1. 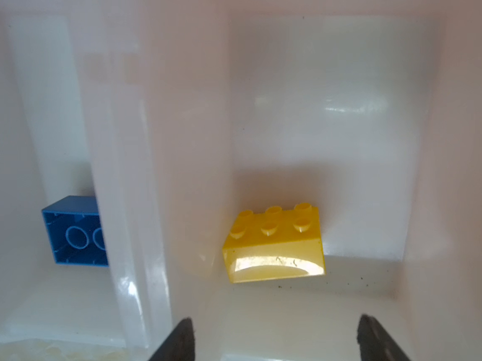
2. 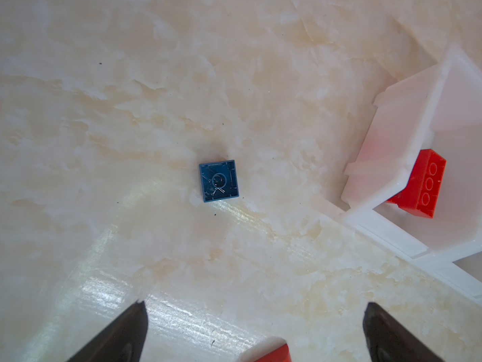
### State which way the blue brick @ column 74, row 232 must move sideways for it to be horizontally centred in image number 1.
right

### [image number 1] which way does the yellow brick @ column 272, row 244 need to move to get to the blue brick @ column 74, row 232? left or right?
left

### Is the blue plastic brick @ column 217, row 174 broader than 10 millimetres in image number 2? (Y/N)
Y

